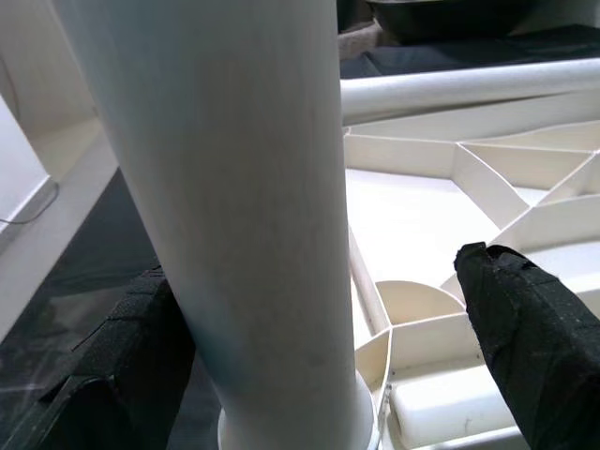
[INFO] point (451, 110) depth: 34 cm.
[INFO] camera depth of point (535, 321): 7 cm.
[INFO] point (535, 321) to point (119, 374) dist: 7 cm.
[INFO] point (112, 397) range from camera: 6 cm.
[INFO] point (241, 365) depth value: 8 cm.
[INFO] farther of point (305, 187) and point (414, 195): Point (414, 195).
